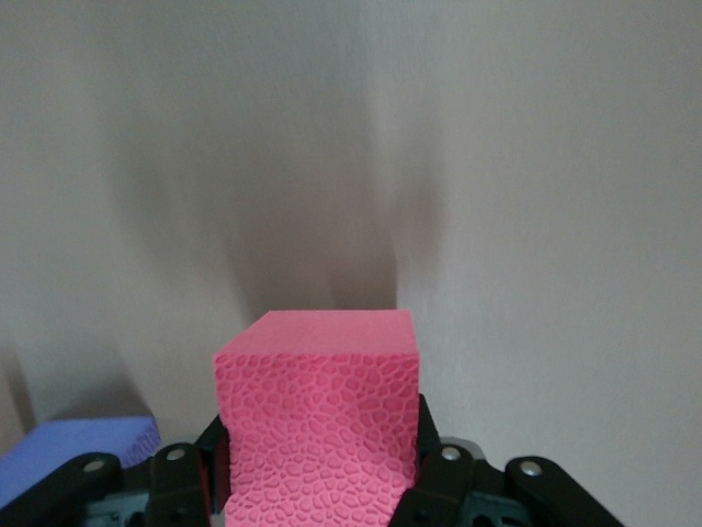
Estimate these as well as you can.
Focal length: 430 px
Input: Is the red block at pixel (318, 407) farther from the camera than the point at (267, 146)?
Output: no
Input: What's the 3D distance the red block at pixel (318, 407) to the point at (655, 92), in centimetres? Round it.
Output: 18 centimetres
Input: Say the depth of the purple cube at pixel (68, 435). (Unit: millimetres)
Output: 208 millimetres
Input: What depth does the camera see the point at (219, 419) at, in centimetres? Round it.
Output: 13 centimetres
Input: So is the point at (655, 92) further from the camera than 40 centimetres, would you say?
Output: no
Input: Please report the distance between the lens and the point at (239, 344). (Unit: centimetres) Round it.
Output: 14 centimetres
